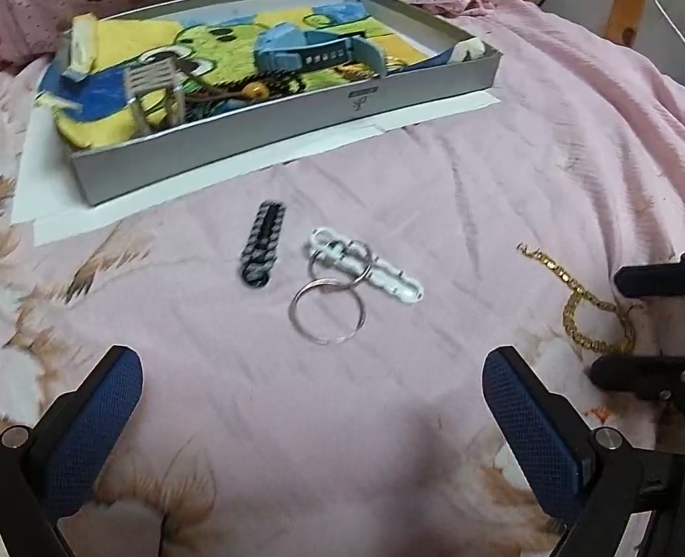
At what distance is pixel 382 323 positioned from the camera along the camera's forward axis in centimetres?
16.9

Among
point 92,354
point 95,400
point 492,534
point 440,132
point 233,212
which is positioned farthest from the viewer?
point 440,132

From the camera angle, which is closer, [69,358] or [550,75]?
[69,358]

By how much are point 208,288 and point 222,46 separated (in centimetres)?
27.8

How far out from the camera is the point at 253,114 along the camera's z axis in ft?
0.685

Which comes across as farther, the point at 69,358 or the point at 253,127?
the point at 253,127

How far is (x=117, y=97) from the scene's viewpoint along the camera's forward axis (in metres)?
0.258

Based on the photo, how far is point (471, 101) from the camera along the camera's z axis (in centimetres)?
30.2

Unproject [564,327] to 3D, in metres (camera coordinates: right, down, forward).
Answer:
(0.106, 0.026, 0.173)

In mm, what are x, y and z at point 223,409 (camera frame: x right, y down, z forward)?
(-41, 47, 135)

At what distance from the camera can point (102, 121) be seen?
0.771 ft

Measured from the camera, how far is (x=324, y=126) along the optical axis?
0.825 ft

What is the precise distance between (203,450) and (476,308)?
0.417ft

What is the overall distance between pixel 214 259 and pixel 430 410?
0.113 meters

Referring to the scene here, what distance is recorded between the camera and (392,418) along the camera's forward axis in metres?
0.142

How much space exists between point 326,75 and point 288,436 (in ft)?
0.788

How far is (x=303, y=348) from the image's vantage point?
6.18 inches

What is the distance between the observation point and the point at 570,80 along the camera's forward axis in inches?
13.28

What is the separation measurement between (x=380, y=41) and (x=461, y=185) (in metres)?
0.230

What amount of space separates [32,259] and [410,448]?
7.72 inches

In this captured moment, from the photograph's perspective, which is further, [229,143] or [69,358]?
[229,143]

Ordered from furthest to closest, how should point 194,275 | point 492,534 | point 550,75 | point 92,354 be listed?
point 550,75, point 194,275, point 92,354, point 492,534

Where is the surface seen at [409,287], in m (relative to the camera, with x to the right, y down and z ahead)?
(0.030, 0.004, 0.182)
